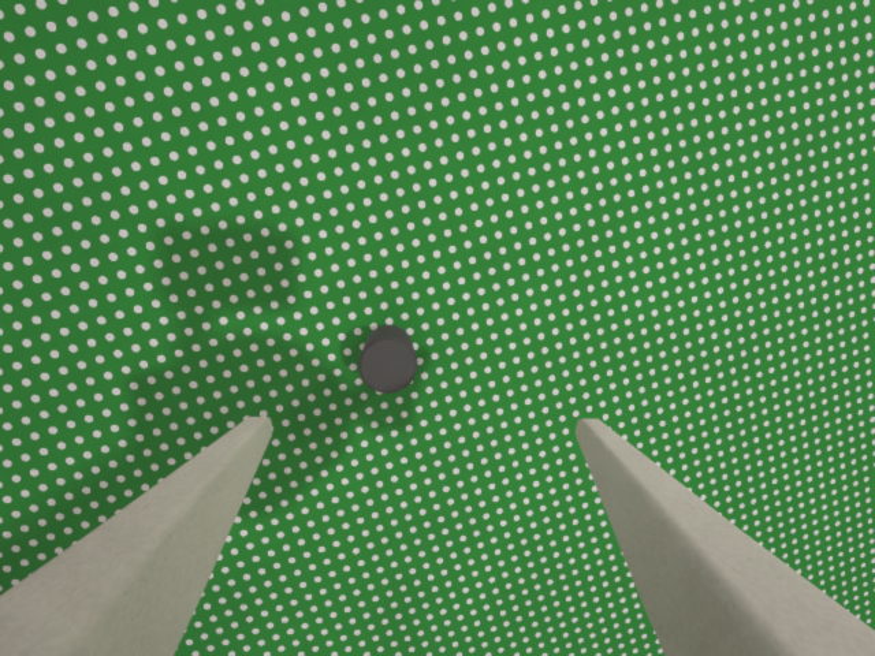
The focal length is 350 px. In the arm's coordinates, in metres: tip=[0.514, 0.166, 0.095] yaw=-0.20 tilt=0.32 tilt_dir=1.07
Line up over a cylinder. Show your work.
Cylinder: pixel (387, 360)
Spot straight below the gripper: (413, 365)
Gap right in the picture ≈ -0.012 m
Gap up in the picture ≈ 0.003 m
Picture right, in the arm's axes = (cos(yaw), sin(yaw)) = (cos(-0.20), sin(-0.20)) = (0.980, -0.199)
Picture up, in the arm's axes = (-sin(yaw), cos(yaw)) = (0.199, 0.980)
Move = gap right · picture right + gap up · picture up = -0.012 · (0.980, -0.199) + 0.003 · (0.199, 0.980) = (-0.011, 0.005) m
Goal = tip + move = (0.514, 0.166) + (-0.011, 0.005) = (0.503, 0.171) m
Distance to move = √((-0.011)² + 0.005²) = 0.012 m
Lined up to begin with (within 0.02 m)? 0.012 < 0.02, so yes
